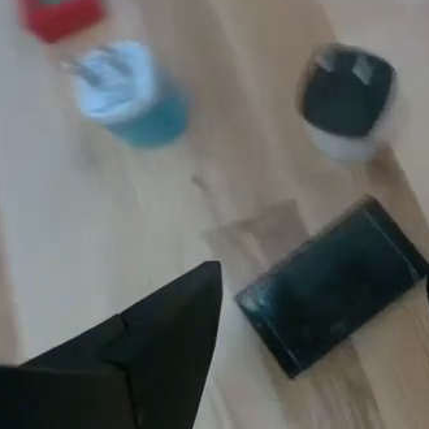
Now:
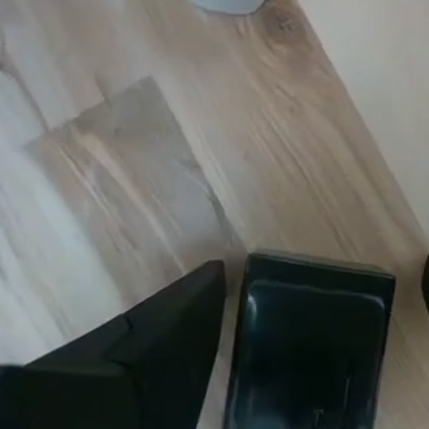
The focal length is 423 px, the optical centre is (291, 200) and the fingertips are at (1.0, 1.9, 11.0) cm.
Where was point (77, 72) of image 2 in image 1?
[245, 191]
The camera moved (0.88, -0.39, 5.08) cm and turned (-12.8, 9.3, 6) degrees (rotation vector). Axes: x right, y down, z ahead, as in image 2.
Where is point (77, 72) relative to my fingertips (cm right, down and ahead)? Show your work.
Match in image 1: (245, 191)
Lens distortion: small
With the camera's turn undone = (245, 191) rotated by (12.8, -9.3, -6) degrees = (165, 101)
Parallax in x = 165 - 77 = 88 px
Pixels from centre = 165 - 291 = -126 px
Depth = (focal length * move right - pixels from centre * move ahead) / parallax = (423 * 0.88 - (-126) * 5.08) / 88 = (372.24 - (-640.08)) / 88 = 1012.32 / 88 = 11.5 cm
Right of the camera = (x - centre x) * depth / focal length = (77 - 291) * 11.5 / 423 = -5.8 cm
Down from the camera = (y - centre y) * depth / focal length = (72 - 200) * 11.5 / 423 = -3.5 cm
From the fingertips = (right, down, depth) - fingertips = (-5.8, -3.5, 11.5) - (1.0, 1.9, 11.0) = (-6.8, -5.4, 0.5) cm
Between the fingers? no
